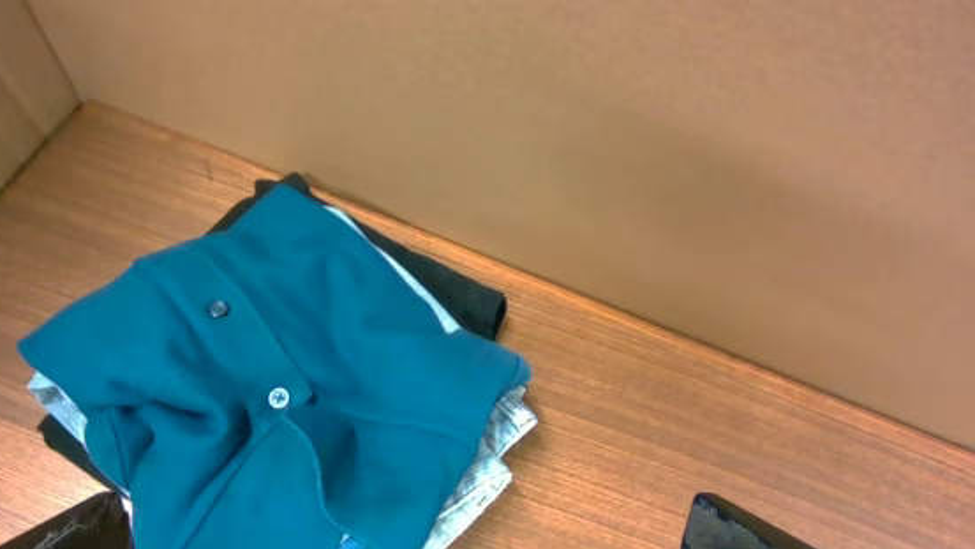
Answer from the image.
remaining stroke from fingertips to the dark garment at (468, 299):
337 millimeters
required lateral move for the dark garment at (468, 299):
right
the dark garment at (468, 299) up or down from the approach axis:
down
